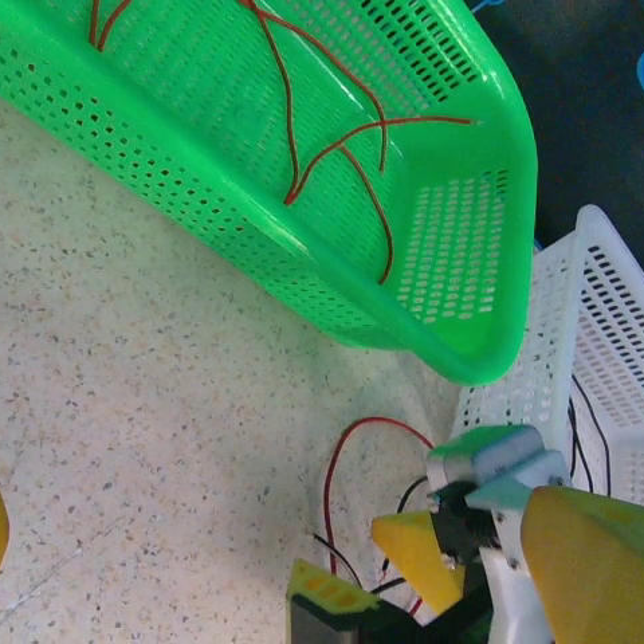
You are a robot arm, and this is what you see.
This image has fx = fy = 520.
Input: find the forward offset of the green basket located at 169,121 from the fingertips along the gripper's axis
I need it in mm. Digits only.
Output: 132
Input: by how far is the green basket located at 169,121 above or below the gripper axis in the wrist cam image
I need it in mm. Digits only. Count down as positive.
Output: -52
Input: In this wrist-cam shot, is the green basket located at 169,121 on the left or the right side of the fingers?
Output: left
